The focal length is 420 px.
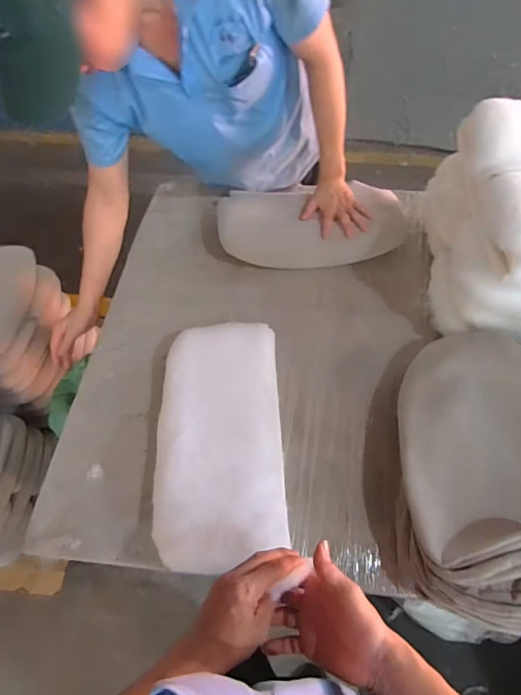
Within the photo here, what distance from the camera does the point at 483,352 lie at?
0.749 metres

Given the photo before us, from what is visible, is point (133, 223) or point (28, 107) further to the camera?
point (133, 223)

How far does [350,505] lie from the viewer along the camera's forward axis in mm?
694

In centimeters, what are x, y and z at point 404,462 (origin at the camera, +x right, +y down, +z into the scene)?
(24.0, 19.4, 68.0)

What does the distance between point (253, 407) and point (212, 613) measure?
1.248 ft

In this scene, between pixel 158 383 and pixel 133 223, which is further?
pixel 133 223

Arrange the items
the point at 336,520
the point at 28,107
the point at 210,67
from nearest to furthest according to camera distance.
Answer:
the point at 28,107, the point at 336,520, the point at 210,67

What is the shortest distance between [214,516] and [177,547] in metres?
0.074

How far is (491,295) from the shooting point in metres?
0.772

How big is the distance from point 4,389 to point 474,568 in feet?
4.240

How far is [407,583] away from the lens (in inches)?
24.53

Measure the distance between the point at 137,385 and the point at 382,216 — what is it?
27.01 inches

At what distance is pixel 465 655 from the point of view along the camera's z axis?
1.188 meters

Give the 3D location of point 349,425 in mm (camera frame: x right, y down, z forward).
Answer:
(169, 152, 787)

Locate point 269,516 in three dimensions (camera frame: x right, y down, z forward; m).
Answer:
(0.014, 0.270, 0.640)

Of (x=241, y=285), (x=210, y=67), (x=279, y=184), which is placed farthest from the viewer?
(x=279, y=184)

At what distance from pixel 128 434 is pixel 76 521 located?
17.8cm

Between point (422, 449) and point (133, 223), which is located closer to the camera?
point (422, 449)

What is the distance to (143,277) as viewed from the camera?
1.046 m

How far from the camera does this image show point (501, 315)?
79.8 cm

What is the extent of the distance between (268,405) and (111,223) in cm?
60.1

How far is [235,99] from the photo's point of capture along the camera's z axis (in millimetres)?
851

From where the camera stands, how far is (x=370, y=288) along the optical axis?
0.982 m
